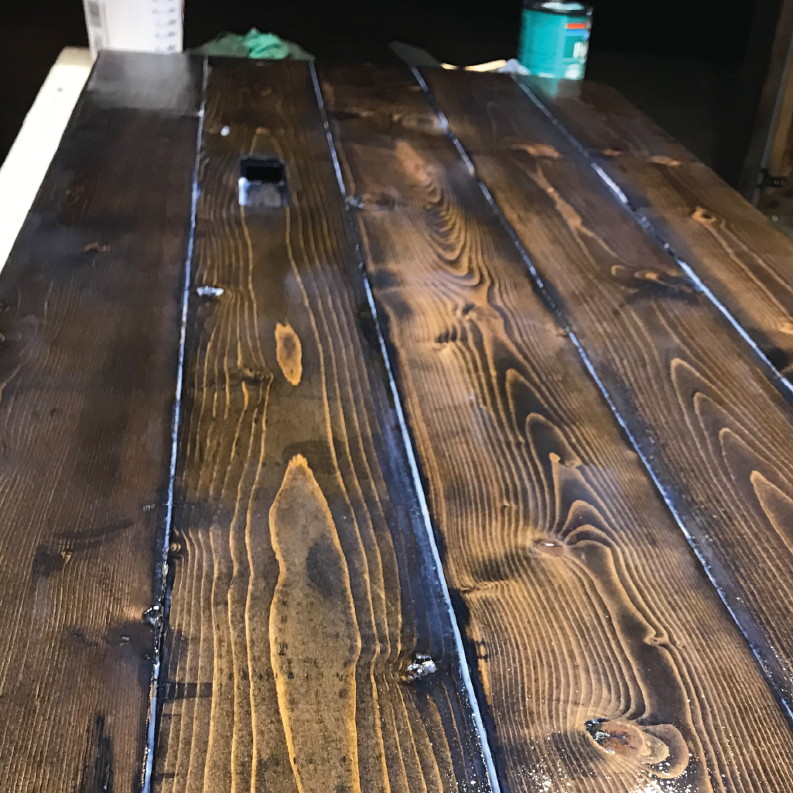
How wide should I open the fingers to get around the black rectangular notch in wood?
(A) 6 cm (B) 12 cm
(A) 6 cm
